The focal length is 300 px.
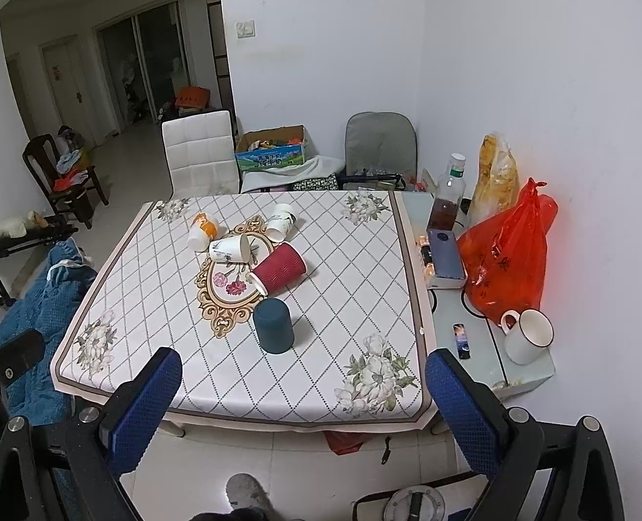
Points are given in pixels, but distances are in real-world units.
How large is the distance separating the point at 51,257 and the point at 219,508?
1.30m

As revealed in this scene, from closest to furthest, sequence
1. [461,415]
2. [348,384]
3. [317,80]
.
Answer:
[461,415] → [348,384] → [317,80]

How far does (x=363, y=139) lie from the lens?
53.63 inches

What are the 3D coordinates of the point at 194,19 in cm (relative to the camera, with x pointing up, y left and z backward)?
(311.4, 155.1, -264.0)

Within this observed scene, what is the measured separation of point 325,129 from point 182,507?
5.865 ft

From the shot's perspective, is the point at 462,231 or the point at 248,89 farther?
the point at 248,89

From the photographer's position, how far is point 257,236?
0.76m

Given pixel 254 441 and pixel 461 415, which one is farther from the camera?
pixel 254 441

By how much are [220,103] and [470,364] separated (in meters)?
4.13

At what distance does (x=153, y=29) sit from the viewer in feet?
9.28

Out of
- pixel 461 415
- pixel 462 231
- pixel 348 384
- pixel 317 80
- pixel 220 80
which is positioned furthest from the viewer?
pixel 220 80

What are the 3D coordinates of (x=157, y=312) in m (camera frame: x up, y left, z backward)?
(-0.116, 0.362, -0.587)

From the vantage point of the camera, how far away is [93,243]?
1.87m

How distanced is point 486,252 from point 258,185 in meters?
1.03

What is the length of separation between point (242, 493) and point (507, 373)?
0.98m

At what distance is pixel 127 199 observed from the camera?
2.29m

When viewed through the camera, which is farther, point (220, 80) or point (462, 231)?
point (220, 80)

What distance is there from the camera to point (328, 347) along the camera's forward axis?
1.771 feet

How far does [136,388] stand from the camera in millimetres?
73

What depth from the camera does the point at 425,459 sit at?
3.066 ft

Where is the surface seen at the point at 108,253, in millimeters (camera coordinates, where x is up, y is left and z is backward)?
(59, 1549, -1788)

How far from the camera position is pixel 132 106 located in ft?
12.56

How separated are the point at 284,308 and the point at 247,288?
0.17m
